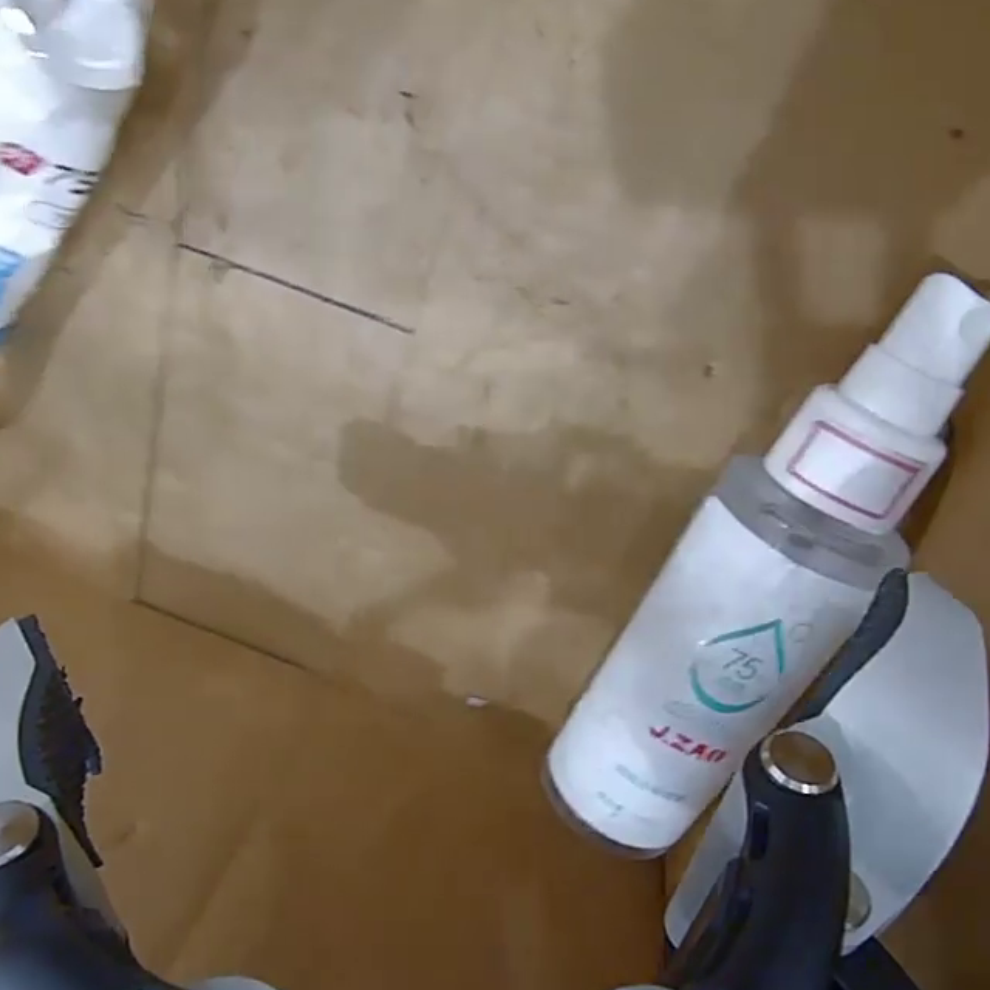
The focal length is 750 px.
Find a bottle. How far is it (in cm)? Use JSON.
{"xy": [778, 565], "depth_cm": 14.4}
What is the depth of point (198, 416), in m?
0.20
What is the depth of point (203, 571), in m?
0.23
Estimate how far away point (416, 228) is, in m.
0.17
